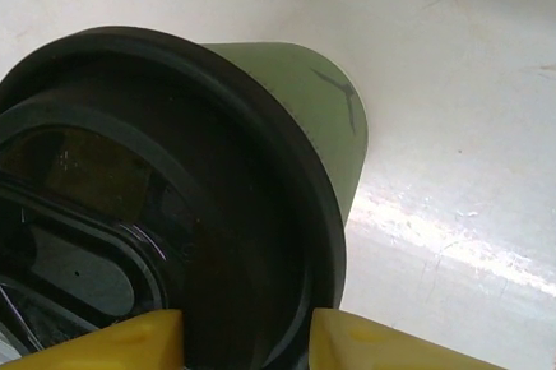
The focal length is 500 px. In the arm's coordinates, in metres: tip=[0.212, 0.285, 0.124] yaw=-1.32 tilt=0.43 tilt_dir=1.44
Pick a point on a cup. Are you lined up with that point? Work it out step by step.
Cup: pixel (157, 258)
Spot straight below the gripper: (250, 335)
Gap right in the image ≈ -0.014 m
Gap up in the image ≈ 0.017 m
Image right, in the arm's axes = (cos(yaw), sin(yaw)) = (cos(-1.32), sin(-1.32)) = (0.248, -0.969)
Image up, in the arm's axes = (-sin(yaw), cos(yaw)) = (0.969, 0.248)
Move = gap right × image right + gap up × image up = -0.014 × (0.248, -0.969) + 0.017 × (0.969, 0.248) = (0.013, 0.018) m
New position = tip + move = (0.212, 0.285) + (0.013, 0.018) = (0.225, 0.303) m
Length of the move = √(0.013² + 0.018²) = 0.022 m
Lined up (within 0.02 m)? 0.022 ≥ 0.02, so no
